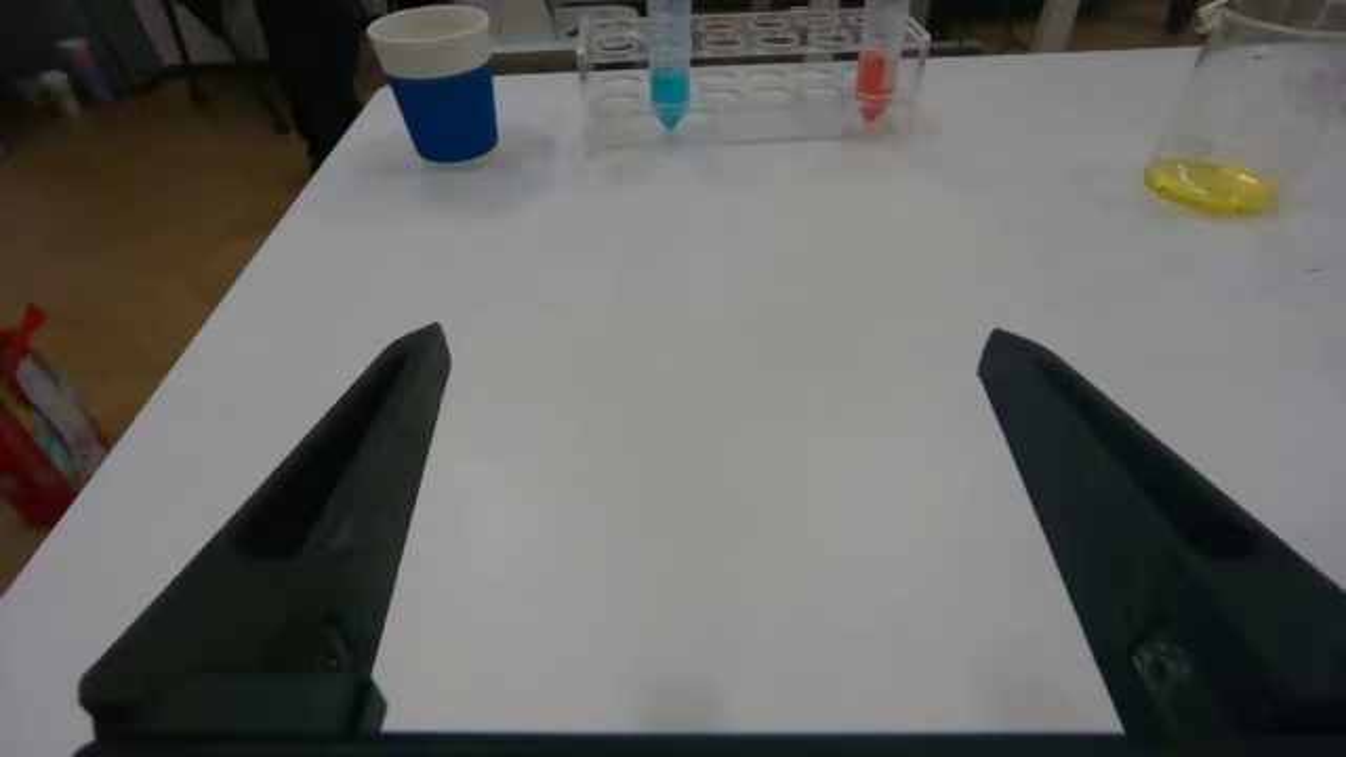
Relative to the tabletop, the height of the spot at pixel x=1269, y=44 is 0.099 m.
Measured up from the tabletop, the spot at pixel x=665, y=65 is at 0.057 m.
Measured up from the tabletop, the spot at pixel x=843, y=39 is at 0.058 m.
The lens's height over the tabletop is 0.227 m.
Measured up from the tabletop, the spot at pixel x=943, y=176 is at 0.000 m.
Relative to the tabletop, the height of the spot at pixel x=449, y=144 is 0.020 m.
